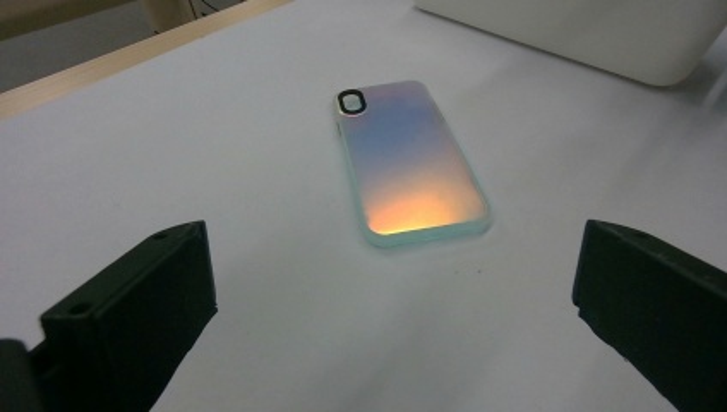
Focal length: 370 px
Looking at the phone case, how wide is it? About 78 mm
